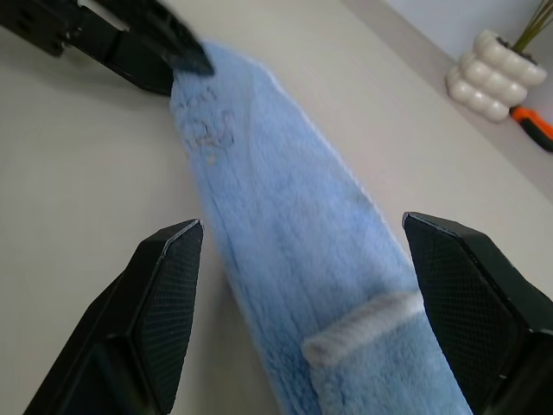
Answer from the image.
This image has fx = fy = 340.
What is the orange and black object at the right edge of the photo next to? A white, bumpy vase
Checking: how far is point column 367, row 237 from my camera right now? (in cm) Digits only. 17.3
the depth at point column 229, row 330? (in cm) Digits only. 12.8
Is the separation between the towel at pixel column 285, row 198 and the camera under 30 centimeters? Yes
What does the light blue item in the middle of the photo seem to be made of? Soft, fuzzy fabric
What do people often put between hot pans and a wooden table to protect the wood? A trivet
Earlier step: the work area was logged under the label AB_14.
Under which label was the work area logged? AB_14
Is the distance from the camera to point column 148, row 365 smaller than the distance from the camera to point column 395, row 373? Yes
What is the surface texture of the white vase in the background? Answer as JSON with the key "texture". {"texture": "bumpy"}
